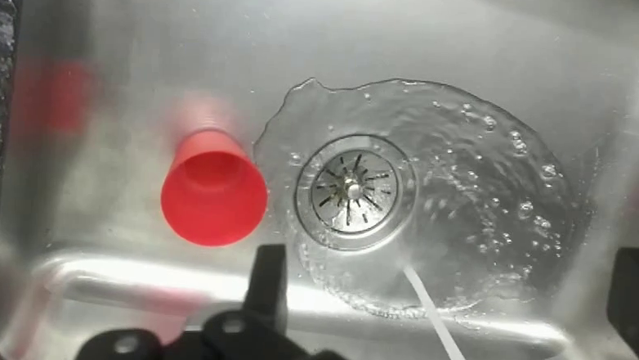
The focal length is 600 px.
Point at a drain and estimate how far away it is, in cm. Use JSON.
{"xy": [355, 186], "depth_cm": 54.4}
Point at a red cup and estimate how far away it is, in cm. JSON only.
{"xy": [214, 188], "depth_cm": 51.5}
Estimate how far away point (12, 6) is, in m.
0.307
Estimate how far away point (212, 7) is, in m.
0.462
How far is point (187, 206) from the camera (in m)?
0.472
